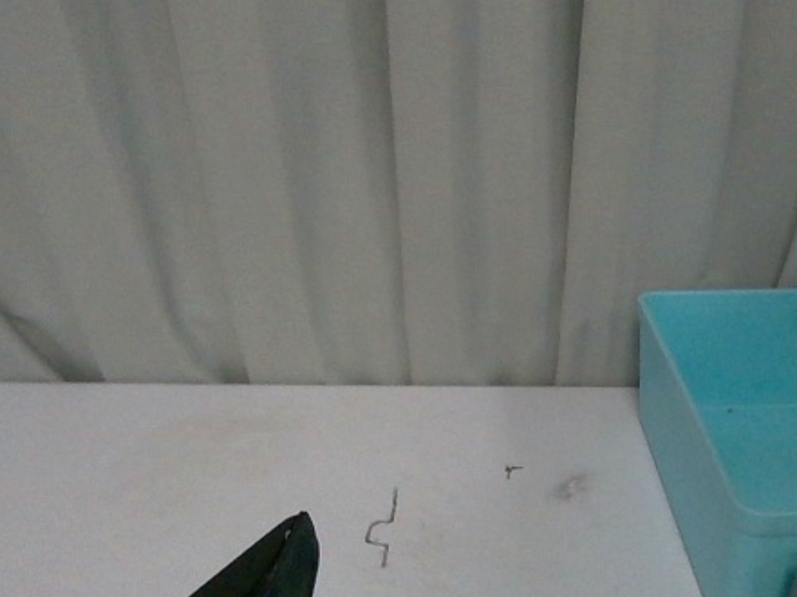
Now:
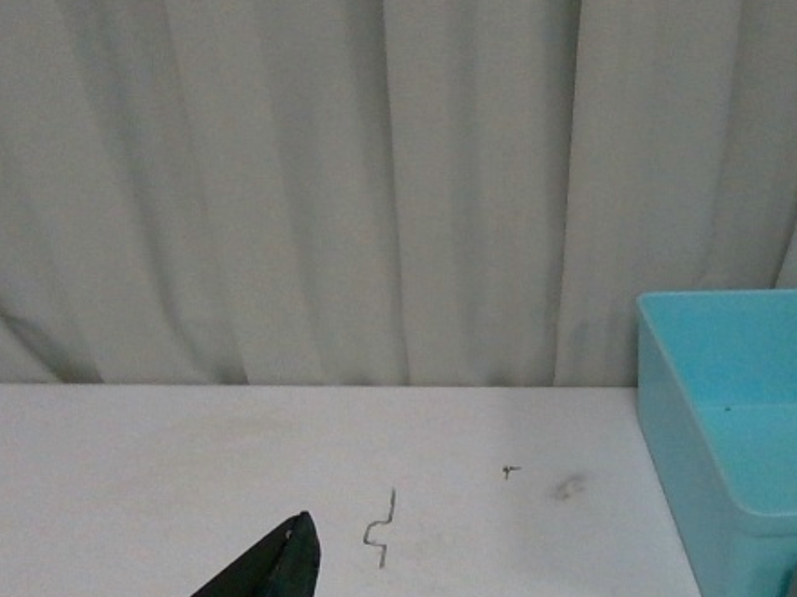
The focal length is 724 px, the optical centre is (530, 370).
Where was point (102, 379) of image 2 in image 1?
[103, 377]
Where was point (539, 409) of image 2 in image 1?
[541, 409]
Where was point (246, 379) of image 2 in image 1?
[248, 378]
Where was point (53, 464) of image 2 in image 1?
[54, 462]
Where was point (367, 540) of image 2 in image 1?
[369, 539]
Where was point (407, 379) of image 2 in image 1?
[409, 378]
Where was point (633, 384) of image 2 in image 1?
[634, 384]
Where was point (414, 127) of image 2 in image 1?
[416, 126]
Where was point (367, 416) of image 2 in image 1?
[369, 416]
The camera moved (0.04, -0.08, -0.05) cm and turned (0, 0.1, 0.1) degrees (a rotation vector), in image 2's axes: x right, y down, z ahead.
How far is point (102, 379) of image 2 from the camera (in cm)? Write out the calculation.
Same point in image 1: (103, 377)
Lens distortion: small
Without the rotation = (103, 377) rotated by (0, -0.1, -0.1) degrees = (101, 378)
Parallax in x = 101 - 102 = -1 px, too small to triangulate
Estimated depth: about 60.9 cm
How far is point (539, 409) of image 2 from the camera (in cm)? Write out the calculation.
Same point in image 1: (541, 409)
Lens distortion: small
Without the rotation = (541, 409) rotated by (0, -0.1, -0.1) degrees = (540, 409)
Parallax in x = 540 - 539 = 1 px, too small to triangulate
Estimated depth: about 58.4 cm
